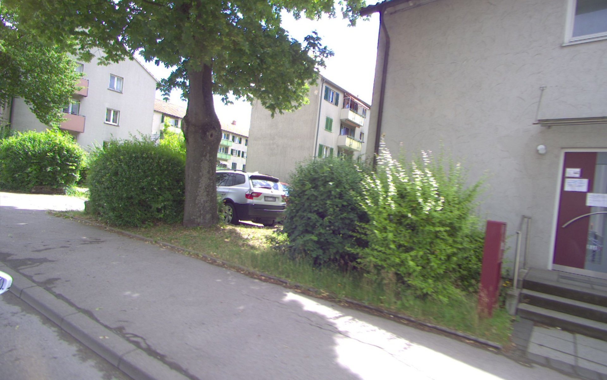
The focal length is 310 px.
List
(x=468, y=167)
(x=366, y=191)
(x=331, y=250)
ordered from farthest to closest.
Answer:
(x=468, y=167) → (x=331, y=250) → (x=366, y=191)

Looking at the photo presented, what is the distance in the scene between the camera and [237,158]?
68679 mm

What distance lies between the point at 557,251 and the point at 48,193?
58.0ft

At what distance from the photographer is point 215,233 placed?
7.24 metres

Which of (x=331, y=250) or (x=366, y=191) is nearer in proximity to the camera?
(x=366, y=191)

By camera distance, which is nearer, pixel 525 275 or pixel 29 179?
pixel 525 275

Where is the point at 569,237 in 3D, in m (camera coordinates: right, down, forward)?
(4.75, 0.68, 5.60)

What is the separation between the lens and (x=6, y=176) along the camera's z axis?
13.3m

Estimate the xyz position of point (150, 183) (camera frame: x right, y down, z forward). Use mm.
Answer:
(-3618, -328, 7330)

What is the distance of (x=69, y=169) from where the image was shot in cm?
1432

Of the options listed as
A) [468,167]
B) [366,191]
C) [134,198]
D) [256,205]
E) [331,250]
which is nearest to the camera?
[366,191]

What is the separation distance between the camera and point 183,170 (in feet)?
26.7

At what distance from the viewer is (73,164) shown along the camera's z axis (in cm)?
1445

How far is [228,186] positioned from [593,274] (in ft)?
27.6

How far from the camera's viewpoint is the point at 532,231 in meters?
5.81

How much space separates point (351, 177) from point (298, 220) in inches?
47.3

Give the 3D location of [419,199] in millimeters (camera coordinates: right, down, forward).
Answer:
(1515, 11, 4137)

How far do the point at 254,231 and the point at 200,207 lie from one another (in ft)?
5.04

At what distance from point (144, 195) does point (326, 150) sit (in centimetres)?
2617

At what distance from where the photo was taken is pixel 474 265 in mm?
5021

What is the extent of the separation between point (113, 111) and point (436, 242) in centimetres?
2850

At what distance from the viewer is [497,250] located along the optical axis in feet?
12.4

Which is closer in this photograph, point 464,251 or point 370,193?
point 464,251
